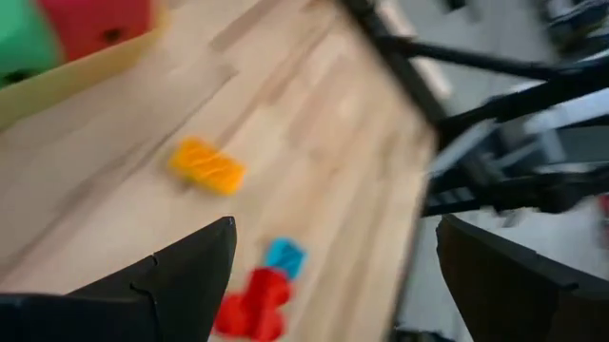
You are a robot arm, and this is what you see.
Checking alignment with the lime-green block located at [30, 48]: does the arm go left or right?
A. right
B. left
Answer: B.
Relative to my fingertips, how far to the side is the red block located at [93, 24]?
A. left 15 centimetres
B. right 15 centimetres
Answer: A.
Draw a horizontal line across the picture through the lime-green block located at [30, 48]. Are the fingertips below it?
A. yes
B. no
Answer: A.
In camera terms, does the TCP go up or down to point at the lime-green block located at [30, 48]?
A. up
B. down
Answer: A.
